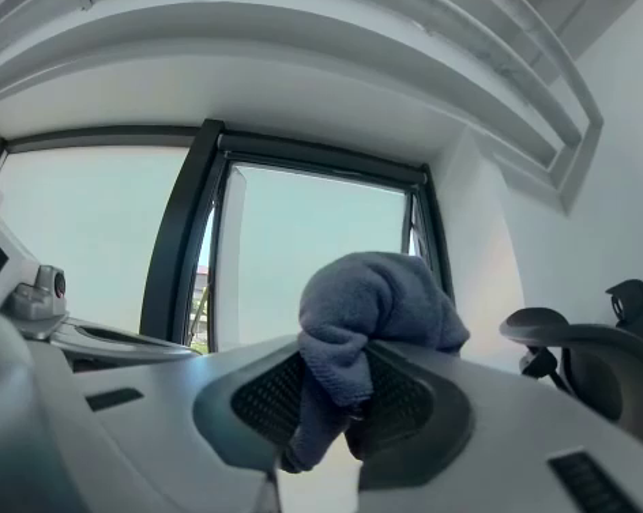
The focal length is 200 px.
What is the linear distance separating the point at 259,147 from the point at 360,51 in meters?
0.459

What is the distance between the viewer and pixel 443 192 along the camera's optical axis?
699 millimetres

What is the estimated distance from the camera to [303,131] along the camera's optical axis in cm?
67.1

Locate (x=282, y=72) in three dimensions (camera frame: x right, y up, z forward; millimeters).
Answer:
(-123, 518, 451)

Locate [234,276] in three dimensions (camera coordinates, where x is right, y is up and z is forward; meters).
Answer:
(-0.326, -0.080, 0.756)

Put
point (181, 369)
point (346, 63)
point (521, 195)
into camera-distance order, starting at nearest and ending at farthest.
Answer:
point (181, 369) < point (346, 63) < point (521, 195)

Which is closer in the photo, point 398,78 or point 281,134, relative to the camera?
point 398,78

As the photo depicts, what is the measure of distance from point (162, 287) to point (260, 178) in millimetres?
508

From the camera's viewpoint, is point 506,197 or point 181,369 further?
point 506,197

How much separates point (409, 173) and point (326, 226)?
0.409 metres

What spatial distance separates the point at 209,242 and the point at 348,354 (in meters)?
0.761

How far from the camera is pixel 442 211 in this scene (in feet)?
2.331

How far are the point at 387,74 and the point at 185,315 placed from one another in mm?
934

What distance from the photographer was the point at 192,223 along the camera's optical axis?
0.551 m

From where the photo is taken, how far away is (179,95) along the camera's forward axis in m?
0.495

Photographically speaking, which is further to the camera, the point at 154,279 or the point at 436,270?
the point at 436,270

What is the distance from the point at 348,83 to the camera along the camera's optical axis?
478 mm

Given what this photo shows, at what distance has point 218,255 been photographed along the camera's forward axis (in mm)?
735

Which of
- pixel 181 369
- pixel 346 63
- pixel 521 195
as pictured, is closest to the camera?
pixel 181 369

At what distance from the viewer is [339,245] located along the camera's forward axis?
0.837m

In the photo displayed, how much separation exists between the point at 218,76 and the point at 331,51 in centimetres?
35.1

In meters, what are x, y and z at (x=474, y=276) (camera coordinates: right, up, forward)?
(0.478, -0.075, 0.550)

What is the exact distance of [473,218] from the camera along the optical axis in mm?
561
